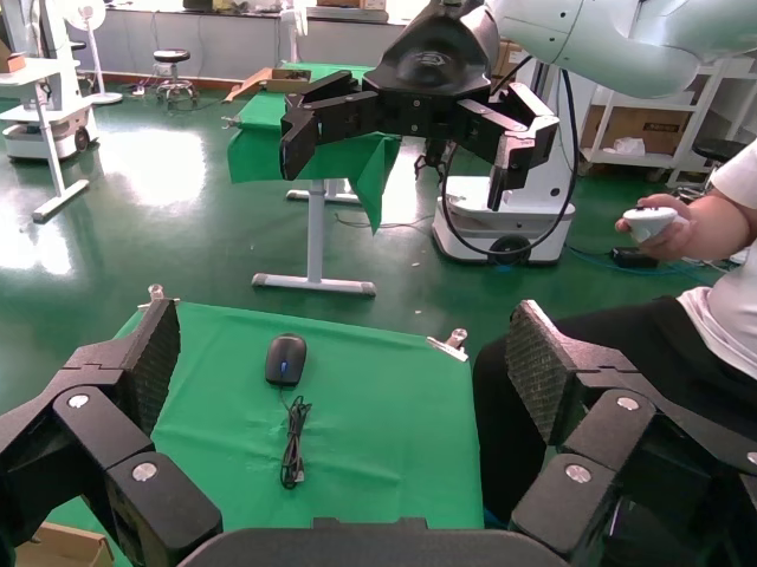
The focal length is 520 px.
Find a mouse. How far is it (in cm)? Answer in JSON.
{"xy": [286, 358], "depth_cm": 80.9}
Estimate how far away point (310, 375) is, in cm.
82.5
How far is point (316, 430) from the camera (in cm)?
73.3
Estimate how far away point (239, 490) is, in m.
0.65
